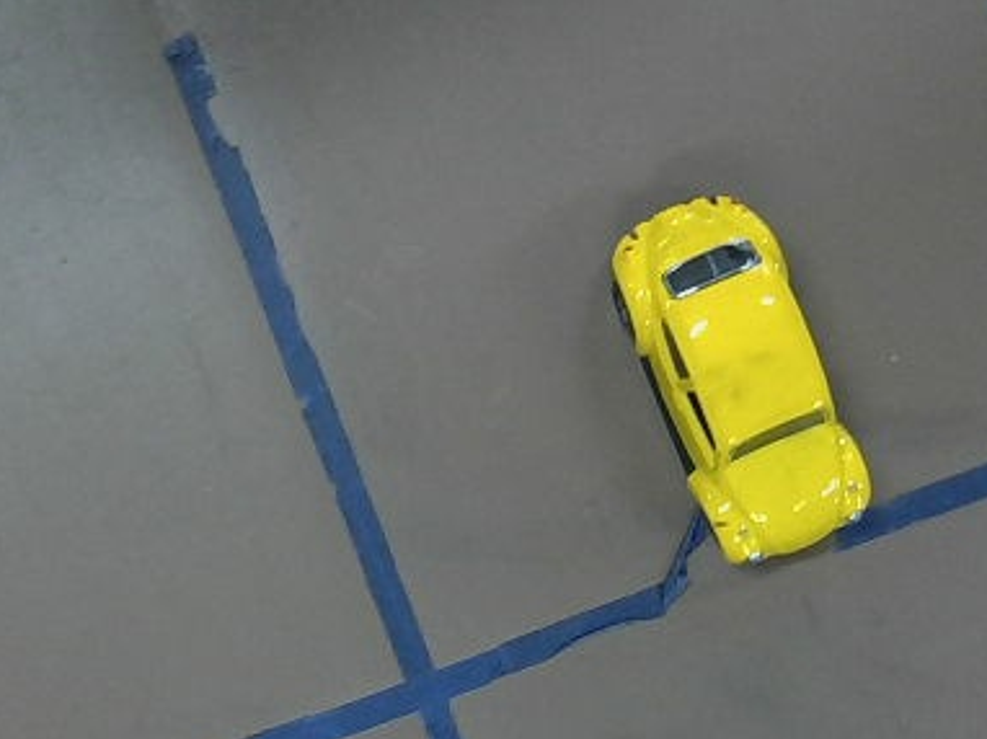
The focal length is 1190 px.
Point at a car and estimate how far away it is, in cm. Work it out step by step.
Pixel: (706, 306)
Endpoints: (669, 207), (803, 546)
Size in the image = √((803 - 669)² + (546 - 207)²) = 365 px
Physical size ≈ 10.6 cm
Distance = focal length × physical size / size in the image = 1190 × 10.6 / 365 = 34.6 cm
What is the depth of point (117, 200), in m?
0.36
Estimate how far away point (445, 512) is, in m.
0.37
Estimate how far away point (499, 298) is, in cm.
36.3
